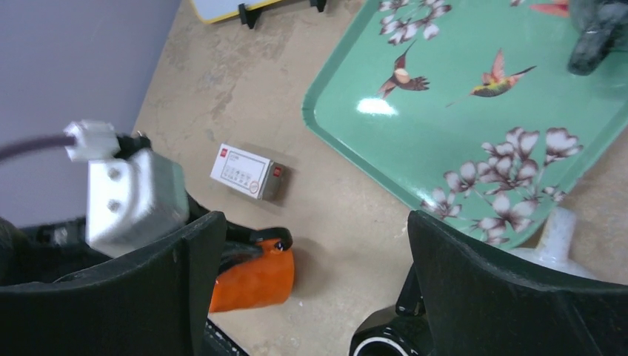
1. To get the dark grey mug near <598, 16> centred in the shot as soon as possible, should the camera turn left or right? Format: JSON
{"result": "right"}
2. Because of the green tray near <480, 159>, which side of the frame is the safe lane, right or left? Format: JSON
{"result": "left"}
